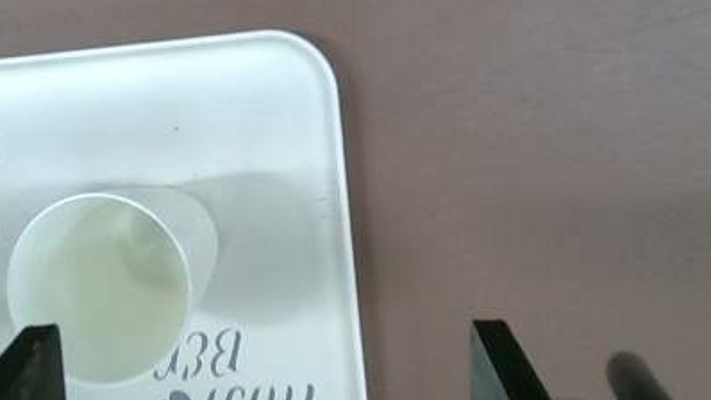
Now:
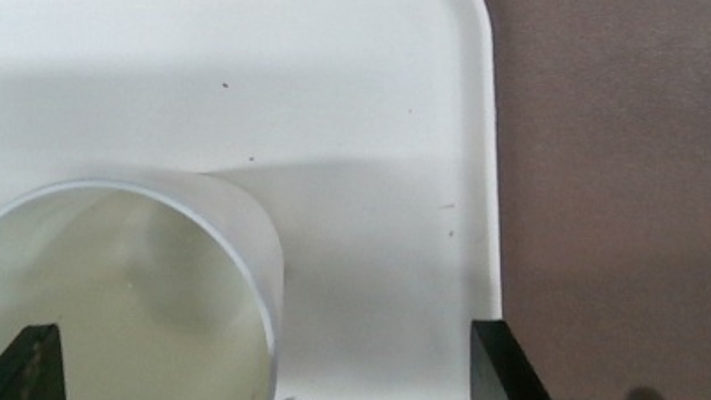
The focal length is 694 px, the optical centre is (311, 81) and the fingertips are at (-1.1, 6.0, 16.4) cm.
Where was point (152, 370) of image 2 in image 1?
[136, 310]
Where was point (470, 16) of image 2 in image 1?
[325, 81]
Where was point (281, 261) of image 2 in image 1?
[216, 240]
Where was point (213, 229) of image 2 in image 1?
[166, 226]
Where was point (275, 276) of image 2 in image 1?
[211, 250]
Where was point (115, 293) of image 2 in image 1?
[112, 265]
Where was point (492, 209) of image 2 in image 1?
[344, 201]
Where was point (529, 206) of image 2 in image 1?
[372, 195]
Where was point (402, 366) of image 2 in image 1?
[298, 304]
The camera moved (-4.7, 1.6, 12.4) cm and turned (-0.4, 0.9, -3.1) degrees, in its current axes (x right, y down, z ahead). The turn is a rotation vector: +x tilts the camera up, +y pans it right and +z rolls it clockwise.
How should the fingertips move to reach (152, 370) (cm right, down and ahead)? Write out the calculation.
In image 1: (136, 310)
Lens distortion: small
Without the rotation = (136, 310) rotated by (0.4, -0.9, 3.1) degrees = (113, 295)
Disparity in y = 295 − 370 = -75 px
Pixels from centre = 295 − 81 = 214 px
Depth = (focal length × move down − pixels from centre × move ahead) / disparity = (694 × 1.6 − 214 × 12.4) / (-75) = (1110.4 − 2653.6) / (-75) = -1543.2 / (-75) = 20.6 cm
Right of the camera = (x − centre x) × depth / focal length = (152 − 311) × 20.6 / 694 = -4.7 cm
Down from the camera = (y − centre y) × depth / focal length = (370 − 81) × 20.6 / 694 = 8.6 cm
Offset = (right, down, depth) − fingertips = (-4.7, 8.6, 20.6) − (-1.1, 6.0, 16.4) = (-3.6, 2.6, 4.2) cm
Is that point where the fingertips would close? no
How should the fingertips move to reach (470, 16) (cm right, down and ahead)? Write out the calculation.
In image 1: (325, 81)
Lens distortion: small
Without the rotation = (325, 81) rotated by (0.4, -0.9, 3.1) degrees = (314, 77)
Disparity in x = 314 − 470 = -156 px
Pixels from centre = 314 − 311 = 3 px
Depth = (focal length × move right − pixels from centre × move ahead) / disparity = (694 × (-4.7) − 3 × 12.4) / (-156) = (-3261.8 − 37.2) / (-156) = -3299 / (-156) = 21.1 cm
Right of the camera = (x − centre x) × depth / focal length = (470 − 311) × 21.1 / 694 = 4.8 cm
Down from the camera = (y − centre y) × depth / focal length = (16 − 81) × 21.1 / 694 = -2.0 cm
Offset = (right, down, depth) − fingertips = (4.8, -2.0, 21.1) − (-1.1, 6.0, 16.4) = (5.9, -8.0, 4.7) cm
Is that point where the fingertips would close? no
